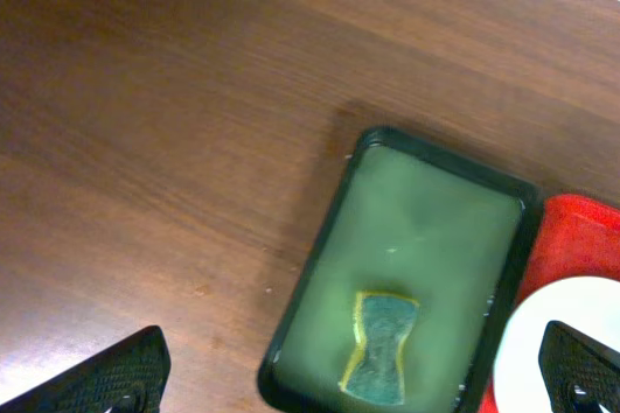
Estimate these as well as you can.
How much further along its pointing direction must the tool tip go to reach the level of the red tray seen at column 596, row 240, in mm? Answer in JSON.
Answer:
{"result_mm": 263}
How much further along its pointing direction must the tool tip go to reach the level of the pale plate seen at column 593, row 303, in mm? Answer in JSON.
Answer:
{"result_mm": 224}
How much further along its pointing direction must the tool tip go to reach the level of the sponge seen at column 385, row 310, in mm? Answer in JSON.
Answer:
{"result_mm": 198}
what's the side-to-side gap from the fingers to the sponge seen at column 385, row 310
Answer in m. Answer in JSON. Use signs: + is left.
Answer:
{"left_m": -0.027}
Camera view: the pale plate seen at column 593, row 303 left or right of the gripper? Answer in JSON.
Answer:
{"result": "right"}
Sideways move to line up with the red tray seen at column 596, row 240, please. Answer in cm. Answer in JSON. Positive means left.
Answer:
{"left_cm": -24.6}
